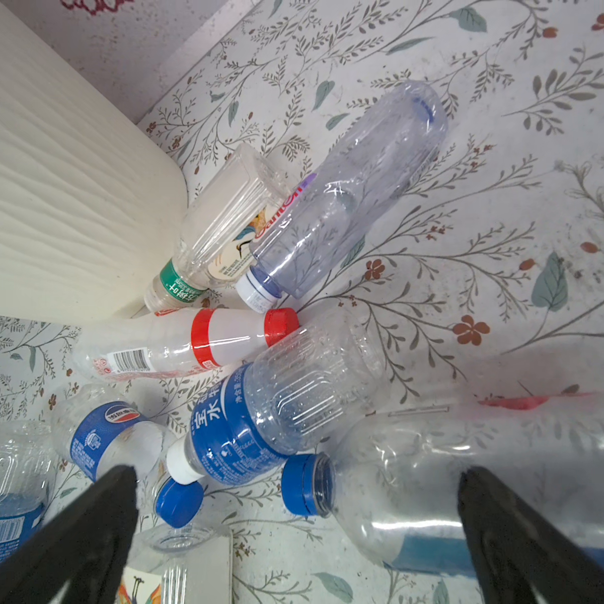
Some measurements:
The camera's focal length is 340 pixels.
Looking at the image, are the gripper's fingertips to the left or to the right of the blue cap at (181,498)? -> right
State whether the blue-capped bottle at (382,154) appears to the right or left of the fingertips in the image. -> right
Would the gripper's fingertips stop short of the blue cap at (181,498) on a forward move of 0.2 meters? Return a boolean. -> false
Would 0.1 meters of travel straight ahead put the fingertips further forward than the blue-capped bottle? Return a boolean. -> false
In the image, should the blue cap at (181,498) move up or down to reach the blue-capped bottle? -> up
